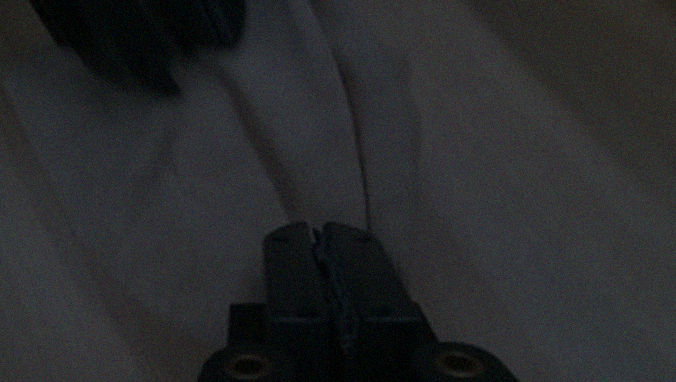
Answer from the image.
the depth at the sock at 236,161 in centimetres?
~12.3 cm
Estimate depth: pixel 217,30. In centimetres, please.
~12.4 cm
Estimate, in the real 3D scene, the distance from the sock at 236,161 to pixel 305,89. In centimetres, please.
~2.1 cm
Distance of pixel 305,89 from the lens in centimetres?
~12.6 cm
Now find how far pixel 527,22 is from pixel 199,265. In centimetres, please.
~10.7 cm
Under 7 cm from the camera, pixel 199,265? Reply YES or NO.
NO
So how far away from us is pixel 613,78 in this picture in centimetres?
~15.5 cm
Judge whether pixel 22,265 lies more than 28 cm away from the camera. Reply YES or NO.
NO
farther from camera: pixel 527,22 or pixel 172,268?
pixel 527,22
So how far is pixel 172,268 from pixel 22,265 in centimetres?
~4.4 cm
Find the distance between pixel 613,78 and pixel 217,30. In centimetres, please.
~9.8 cm
